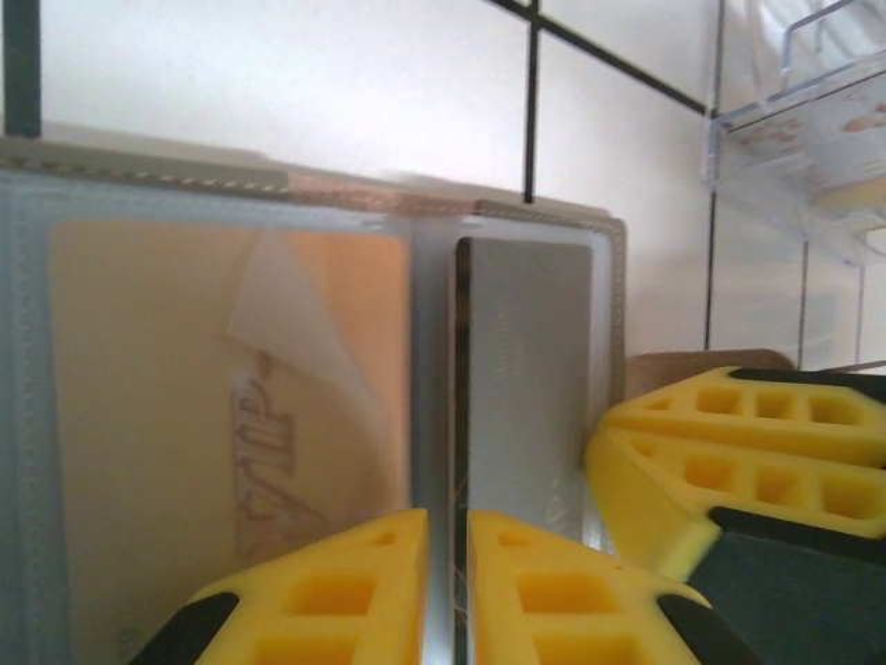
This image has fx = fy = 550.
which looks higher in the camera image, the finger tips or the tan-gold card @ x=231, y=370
the tan-gold card @ x=231, y=370

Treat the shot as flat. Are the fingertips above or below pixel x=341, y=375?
below

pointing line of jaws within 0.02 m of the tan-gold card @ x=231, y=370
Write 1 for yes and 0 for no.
0

